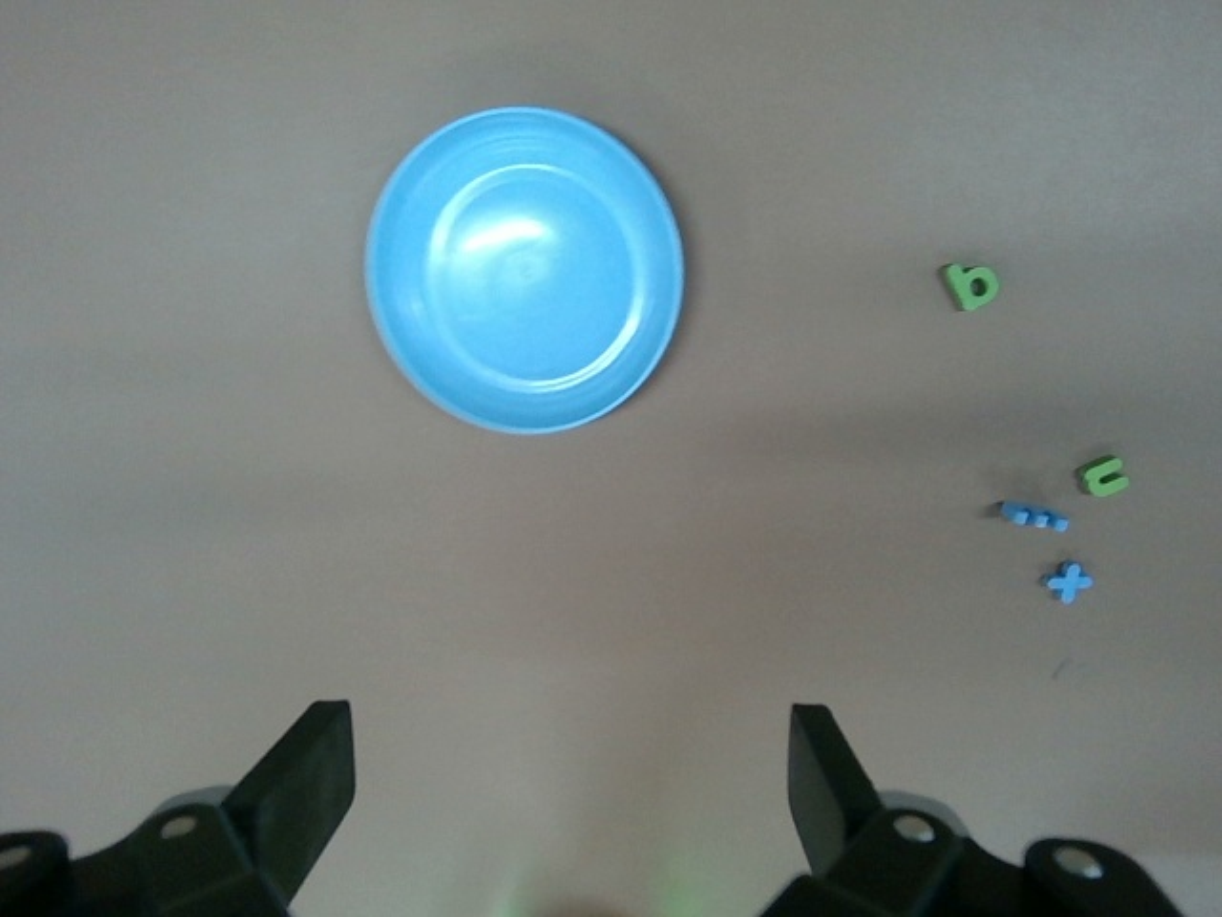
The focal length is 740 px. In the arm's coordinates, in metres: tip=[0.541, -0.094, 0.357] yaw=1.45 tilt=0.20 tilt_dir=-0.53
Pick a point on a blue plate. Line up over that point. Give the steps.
Blue plate: at (524, 256)
Going straight down, the gripper lands at: (642, 417)
Error right in the picture ~ -0.075 m
Error up in the picture ~ 0.109 m
Picture right, in the arm's axes = (cos(yaw), sin(yaw)) = (cos(1.45), sin(1.45)) = (0.121, 0.993)
Picture up, in the arm's axes = (-sin(yaw), cos(yaw)) = (-0.993, 0.121)
Move = error right * picture right + error up * picture up = -0.075 * (0.121, 0.993) + 0.109 * (-0.993, 0.121) = (-0.117, -0.061) m
New position = tip + move = (0.541, -0.094) + (-0.117, -0.061) = (0.424, -0.155) m
Distance to move = sqrt((-0.117)**2 + (-0.061)**2) = 0.132 m
Already lined up (within 0.02 m)? 0.132 >= 0.02, so no
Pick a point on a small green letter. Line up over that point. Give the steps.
Small green letter: at (974, 287)
Going straight down, the gripper lands at: (642, 417)
Error right in the picture ~ 0.215 m
Error up in the picture ~ 0.083 m
Picture right, in the arm's axes = (cos(yaw), sin(yaw)) = (cos(1.45), sin(1.45)) = (0.121, 0.993)
Picture up, in the arm's axes = (-sin(yaw), cos(yaw)) = (-0.993, 0.121)
Move = error right * picture right + error up * picture up = 0.215 * (0.121, 0.993) + 0.083 * (-0.993, 0.121) = (-0.056, 0.224) m
New position = tip + move = (0.541, -0.094) + (-0.056, 0.224) = (0.485, 0.130) m
Distance to move = sqrt((-0.056)**2 + 0.224**2) = 0.231 m
Already lined up (within 0.02 m)? 0.231 >= 0.02, so no
